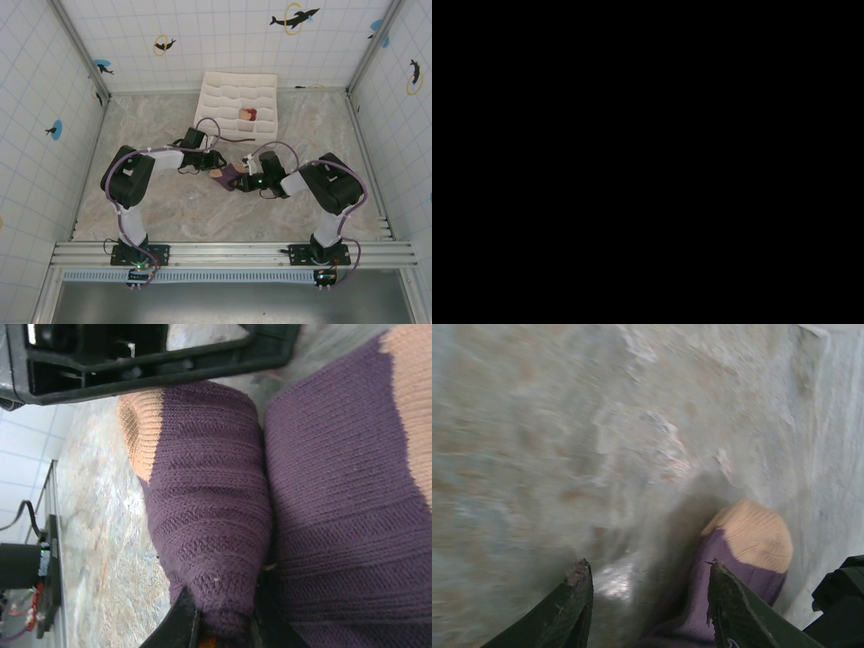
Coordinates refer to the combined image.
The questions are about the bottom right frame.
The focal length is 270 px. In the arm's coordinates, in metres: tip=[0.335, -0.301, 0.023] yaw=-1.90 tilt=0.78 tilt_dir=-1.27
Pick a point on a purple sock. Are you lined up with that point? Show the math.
Purple sock: pixel (701, 600)
Spot straight below the gripper: (626, 566)
Gap right in the image ≈ 0.031 m
Gap up in the image ≈ -0.019 m
Image right, in the arm's axes = (cos(yaw), sin(yaw)) = (cos(-1.90), sin(-1.90)) = (-0.323, -0.946)
Image up, in the arm's axes = (-sin(yaw), cos(yaw)) = (0.946, -0.323)
Move = gap right * image right + gap up * image up = 0.031 * (-0.323, -0.946) + (-0.019) * (0.946, -0.323) = (-0.028, -0.023) m
New position = tip + move = (0.335, -0.301) + (-0.028, -0.023) = (0.307, -0.324) m
Length of the move = sqrt((-0.028)^2 + (-0.023)^2) = 0.036 m
Lined up (within 0.02 m)? 0.036 >= 0.02, so no
